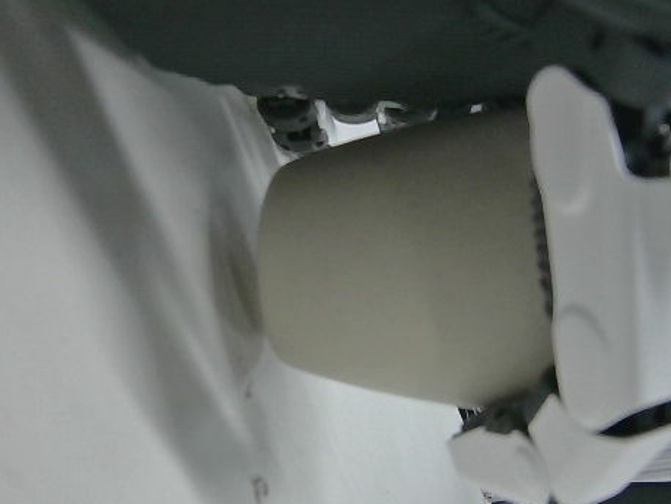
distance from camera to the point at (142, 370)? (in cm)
11.9 cm, roughly.

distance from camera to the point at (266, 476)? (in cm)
16.4 cm, roughly.

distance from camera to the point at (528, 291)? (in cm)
10.5 cm, roughly.

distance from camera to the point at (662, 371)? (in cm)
8.2 cm, roughly.

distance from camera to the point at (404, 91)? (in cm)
10.8 cm, roughly.

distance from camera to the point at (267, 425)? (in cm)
17.2 cm, roughly.

